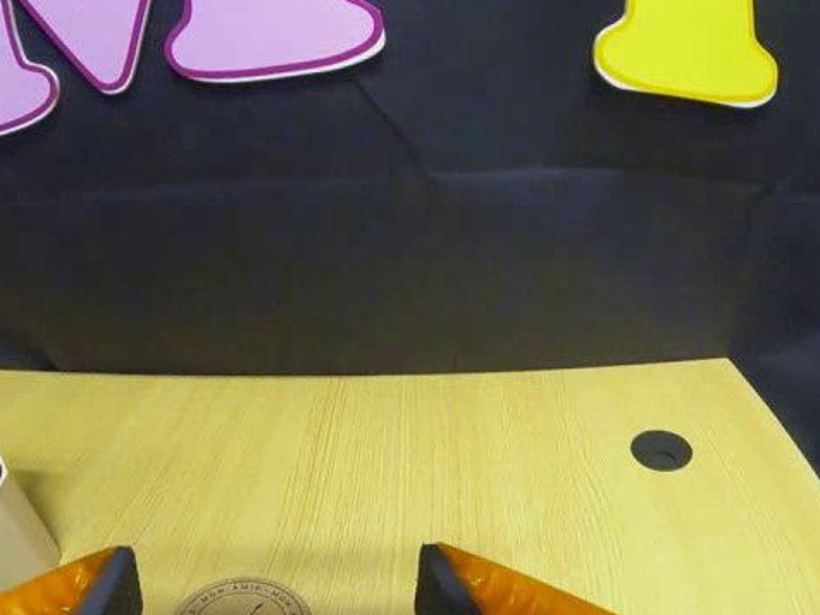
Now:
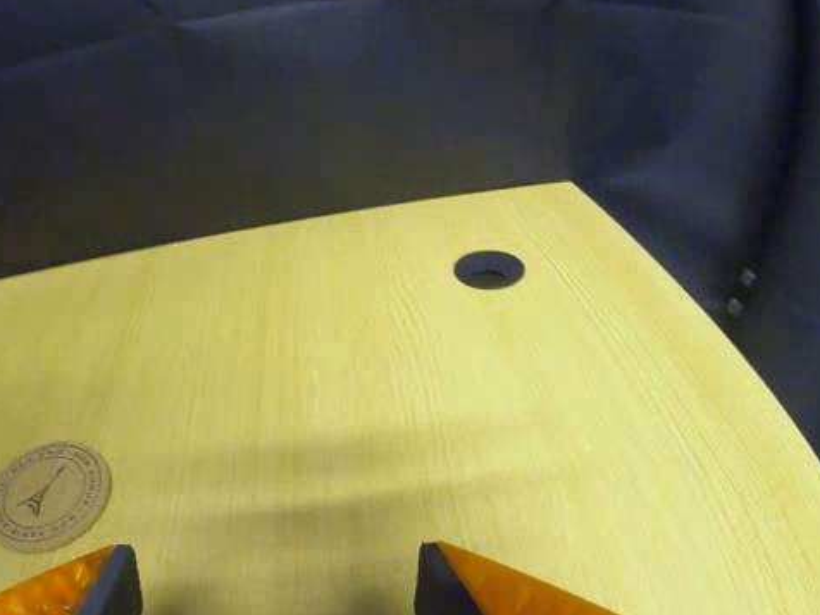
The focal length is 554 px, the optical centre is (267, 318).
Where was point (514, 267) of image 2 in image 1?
[683, 450]
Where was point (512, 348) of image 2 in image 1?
[680, 532]
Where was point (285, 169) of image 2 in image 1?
[488, 322]
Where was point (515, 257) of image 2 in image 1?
[685, 440]
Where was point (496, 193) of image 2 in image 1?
[664, 367]
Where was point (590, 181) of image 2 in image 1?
[744, 358]
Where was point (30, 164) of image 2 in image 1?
[238, 276]
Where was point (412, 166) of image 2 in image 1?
[602, 332]
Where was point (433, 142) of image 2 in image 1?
[626, 312]
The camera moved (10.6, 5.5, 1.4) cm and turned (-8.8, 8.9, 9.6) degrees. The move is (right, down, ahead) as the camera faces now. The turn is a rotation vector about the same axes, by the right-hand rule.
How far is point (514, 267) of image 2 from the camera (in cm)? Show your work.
Same point in image 1: (683, 450)
Lens distortion: too large to triangulate
Estimated depth ≈ 41.0 cm
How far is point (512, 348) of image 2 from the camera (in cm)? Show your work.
Same point in image 1: (680, 532)
Lens distortion: too large to triangulate
Estimated depth ≈ 33.4 cm
